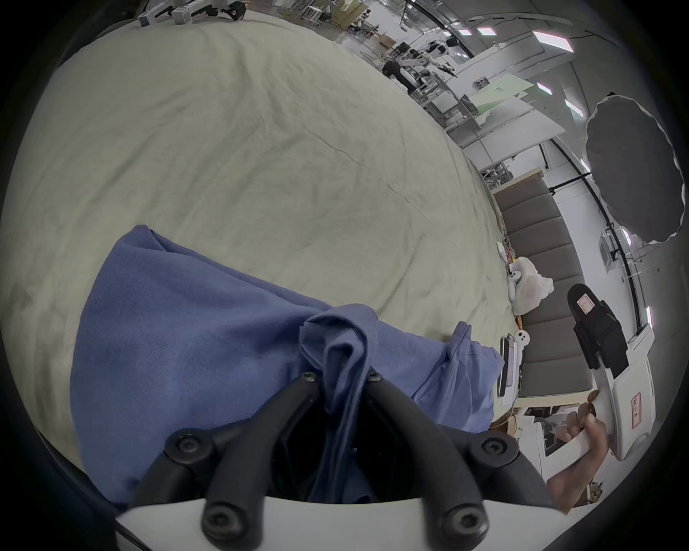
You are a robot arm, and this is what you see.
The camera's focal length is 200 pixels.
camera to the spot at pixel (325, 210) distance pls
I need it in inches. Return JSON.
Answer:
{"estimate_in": 6.9}
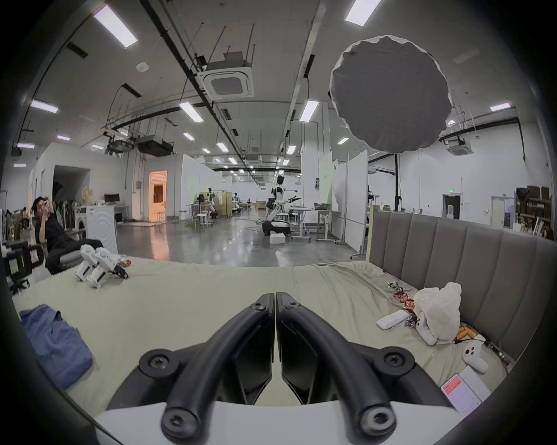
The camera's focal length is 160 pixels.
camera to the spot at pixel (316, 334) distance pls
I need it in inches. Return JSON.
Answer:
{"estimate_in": 2.4}
